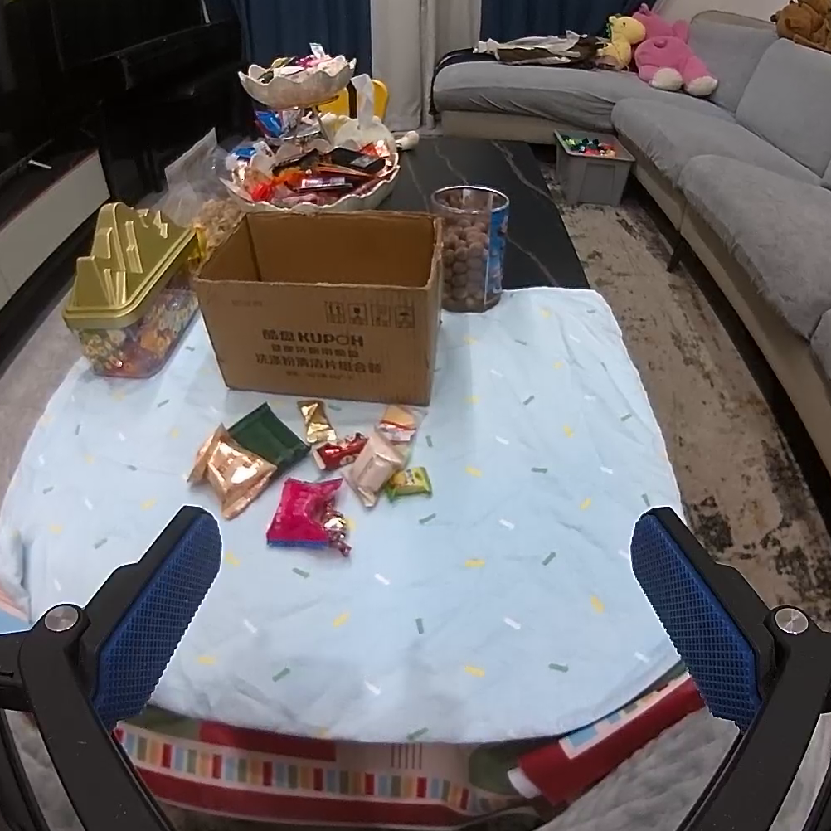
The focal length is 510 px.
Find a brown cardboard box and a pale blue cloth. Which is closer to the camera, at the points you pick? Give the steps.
Brown cardboard box: at (315, 306), depth: about 46.0 cm
Pale blue cloth: at (485, 609), depth: about 37.1 cm
Comparison: 37.1 < 46.0
Answer: pale blue cloth
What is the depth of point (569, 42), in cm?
204.1
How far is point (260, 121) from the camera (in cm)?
107.5
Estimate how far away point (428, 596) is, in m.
0.381
